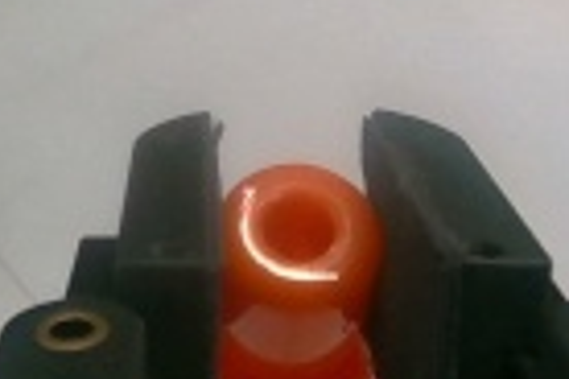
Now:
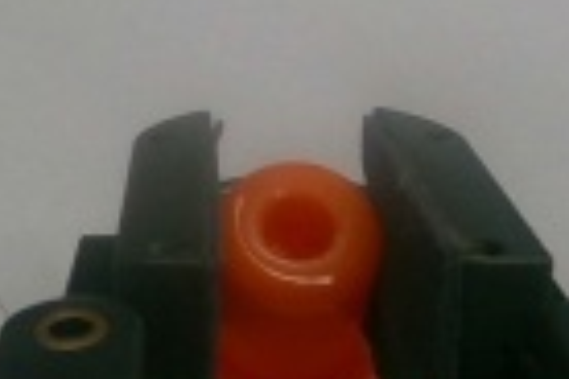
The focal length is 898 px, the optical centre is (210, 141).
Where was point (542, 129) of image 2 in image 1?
hidden
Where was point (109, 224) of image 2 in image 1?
out of view
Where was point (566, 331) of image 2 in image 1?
on the gripper
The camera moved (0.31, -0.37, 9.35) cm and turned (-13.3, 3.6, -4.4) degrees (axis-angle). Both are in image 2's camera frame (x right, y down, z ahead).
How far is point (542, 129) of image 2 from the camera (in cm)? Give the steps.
Match in image 1: hidden, so can't triangulate
Depth by eye ≈ 16.7 cm
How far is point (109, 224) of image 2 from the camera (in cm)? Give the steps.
Match in image 1: out of view, so can't triangulate
Depth by eye ≈ 16.0 cm
